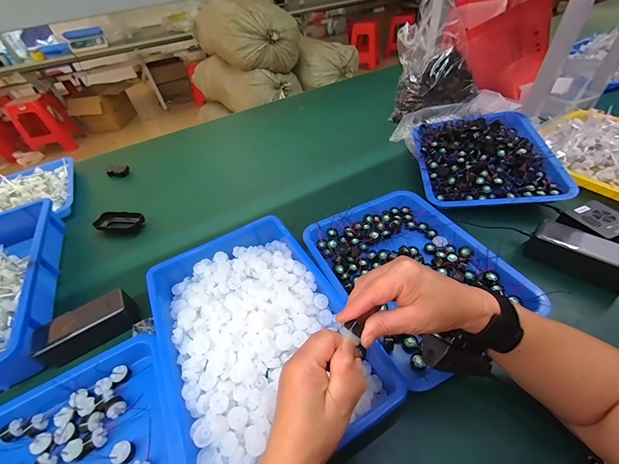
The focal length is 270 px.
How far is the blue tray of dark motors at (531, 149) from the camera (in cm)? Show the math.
Opposite edges: (425, 196), (570, 175)
Physical span ≈ 33.4 cm
Span in pixels = √((570 − 425)² + (196 − 175)²) = 147 px
Depth = focal length × physical span ÷ span in pixels = 270 × 33.4 ÷ 147 = 61.3 cm
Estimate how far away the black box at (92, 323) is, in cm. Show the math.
Opposite edges: (32, 356), (134, 300)
Physical span ≈ 18.9 cm
Span in pixels = √((134 − 32)² + (356 − 300)²) = 116 px
Depth = focal length × physical span ÷ span in pixels = 270 × 18.9 ÷ 116 = 44.0 cm
